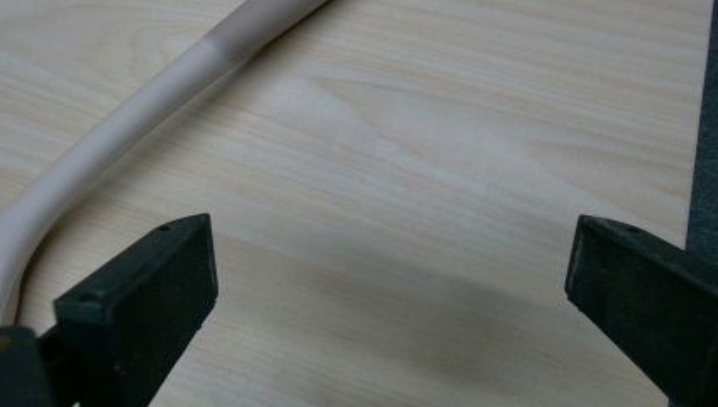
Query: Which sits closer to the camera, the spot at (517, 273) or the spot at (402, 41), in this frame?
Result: The closer one is the spot at (517, 273).
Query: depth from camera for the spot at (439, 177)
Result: The camera is 13.5 cm from the spot at (439, 177).
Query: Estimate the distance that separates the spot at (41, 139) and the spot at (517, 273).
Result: Around 19.1 cm.
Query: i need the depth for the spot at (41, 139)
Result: That's 14.8 cm.
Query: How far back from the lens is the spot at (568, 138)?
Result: That's 13.6 cm.
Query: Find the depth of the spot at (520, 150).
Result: The camera is 13.6 cm from the spot at (520, 150).
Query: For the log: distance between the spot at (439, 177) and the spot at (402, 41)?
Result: They're about 6.0 cm apart.
